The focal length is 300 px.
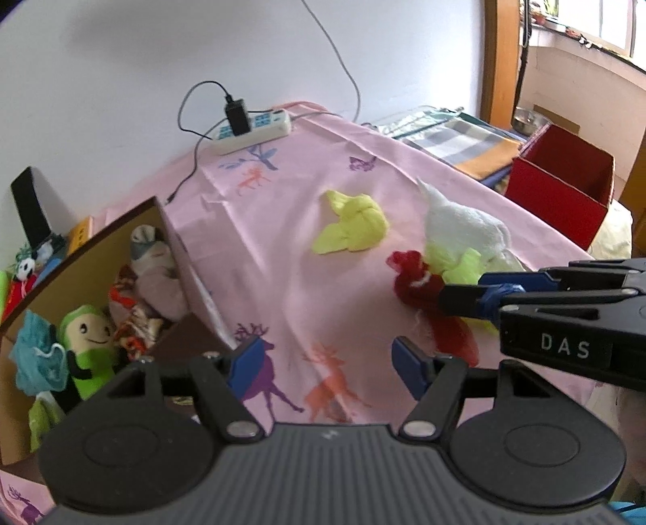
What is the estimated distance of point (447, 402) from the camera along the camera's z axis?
0.226ft

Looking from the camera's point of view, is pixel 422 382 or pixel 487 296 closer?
pixel 422 382

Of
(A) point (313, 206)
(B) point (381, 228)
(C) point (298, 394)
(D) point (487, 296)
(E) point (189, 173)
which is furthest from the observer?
(E) point (189, 173)

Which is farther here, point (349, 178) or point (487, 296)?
point (349, 178)

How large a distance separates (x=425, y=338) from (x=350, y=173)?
0.281 metres

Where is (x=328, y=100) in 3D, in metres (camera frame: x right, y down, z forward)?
(-0.015, -0.459, 0.734)

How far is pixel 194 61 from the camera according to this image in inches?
18.53

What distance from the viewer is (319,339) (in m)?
0.272

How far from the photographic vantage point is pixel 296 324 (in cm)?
28.4

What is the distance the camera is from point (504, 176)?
554mm

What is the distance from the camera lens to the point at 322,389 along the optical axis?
0.790 ft

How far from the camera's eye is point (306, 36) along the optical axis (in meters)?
0.574

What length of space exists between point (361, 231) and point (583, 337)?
25.7 centimetres

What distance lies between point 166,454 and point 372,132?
56.7cm

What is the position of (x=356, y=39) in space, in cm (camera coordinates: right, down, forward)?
(6.2, -63.0, 65.2)

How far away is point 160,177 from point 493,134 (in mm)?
801

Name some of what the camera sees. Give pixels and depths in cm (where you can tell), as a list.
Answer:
- white plush (464, 226): 25.8 cm
- pink-clothed desk (283, 250): 35.1 cm
- red cloth (420, 287): 25.8 cm
- teal pouf (36, 355)
- green doll (87, 339): 23.1 cm
- yellow cloth (351, 228): 31.8 cm

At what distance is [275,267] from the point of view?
13.23 inches
